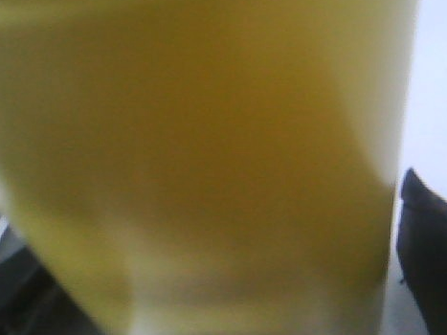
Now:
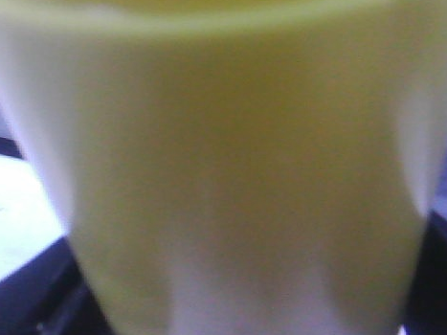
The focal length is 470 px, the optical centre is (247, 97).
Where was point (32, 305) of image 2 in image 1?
on the gripper
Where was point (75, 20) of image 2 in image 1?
out of view
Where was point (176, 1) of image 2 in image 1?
out of view
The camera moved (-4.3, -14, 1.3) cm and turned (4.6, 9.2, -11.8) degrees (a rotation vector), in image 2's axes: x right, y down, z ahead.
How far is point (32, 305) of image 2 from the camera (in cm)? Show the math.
Same point in image 1: it moves with the camera, so can't triangulate
Estimated depth ~ 6.1 cm
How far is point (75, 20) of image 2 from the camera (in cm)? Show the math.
Same point in image 1: out of view, so can't triangulate
Estimated depth ~ 13.3 cm
